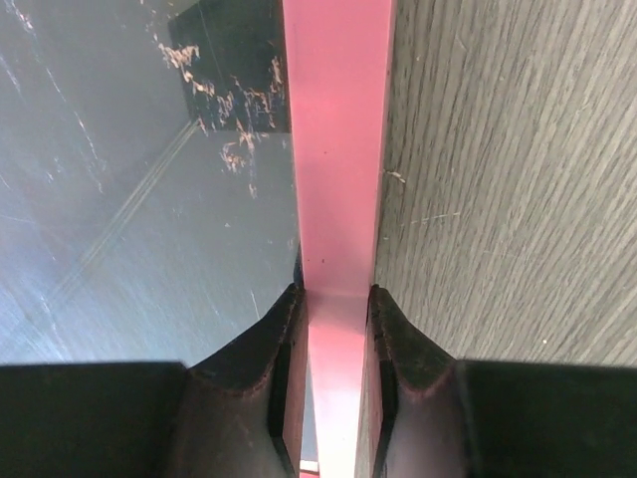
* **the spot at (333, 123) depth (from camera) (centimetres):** 10.1
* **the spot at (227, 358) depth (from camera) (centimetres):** 8.3
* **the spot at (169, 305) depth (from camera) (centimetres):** 20.3
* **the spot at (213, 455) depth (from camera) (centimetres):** 5.1
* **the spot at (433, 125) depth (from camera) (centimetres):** 11.6
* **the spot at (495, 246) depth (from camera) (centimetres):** 14.1
